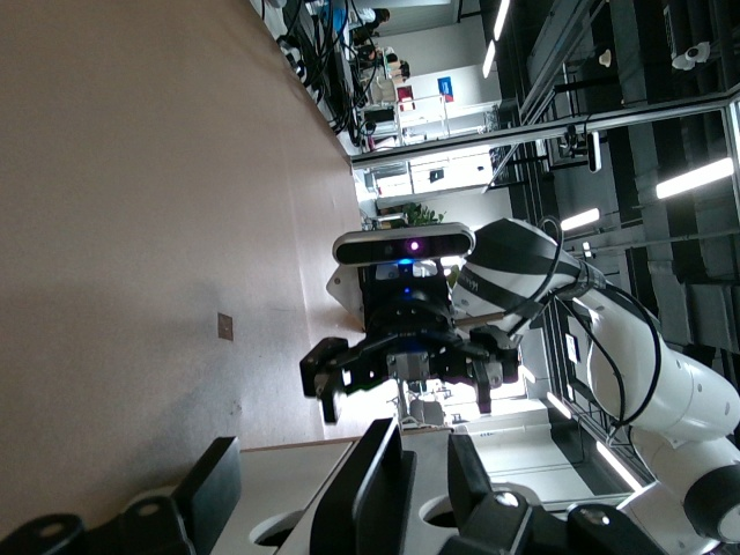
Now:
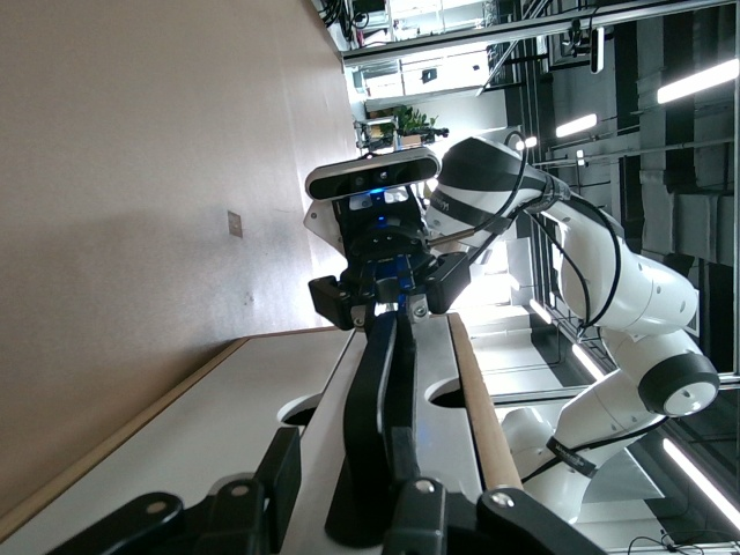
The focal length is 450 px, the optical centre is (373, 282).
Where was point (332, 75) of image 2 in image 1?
[340, 177]
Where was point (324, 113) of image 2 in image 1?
[330, 212]
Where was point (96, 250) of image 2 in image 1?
[51, 364]
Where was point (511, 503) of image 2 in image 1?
on the gripper
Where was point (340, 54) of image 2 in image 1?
[349, 158]
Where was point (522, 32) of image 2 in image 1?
[521, 137]
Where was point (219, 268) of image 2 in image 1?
[202, 376]
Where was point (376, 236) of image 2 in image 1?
moved
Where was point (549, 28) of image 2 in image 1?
[547, 133]
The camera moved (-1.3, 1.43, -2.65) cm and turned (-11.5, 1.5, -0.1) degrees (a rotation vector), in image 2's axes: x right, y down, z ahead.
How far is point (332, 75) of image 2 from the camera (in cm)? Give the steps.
Match in image 1: (340, 177)
Lens distortion: small
With the camera's turn undone = (340, 177) rotated by (11.5, -1.5, 0.1) degrees = (326, 75)
Shift in x = 326 - 332 = -6 px, too small to triangulate
Depth by eye ~ 117.8 cm
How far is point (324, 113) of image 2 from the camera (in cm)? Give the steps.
Match in image 1: (330, 212)
Lens distortion: small
With the camera's turn undone = (330, 212) rotated by (11.5, -1.5, 0.1) degrees = (316, 115)
Shift in x = 316 - 324 = -8 px, too small to triangulate
Depth by eye ~ 99.5 cm
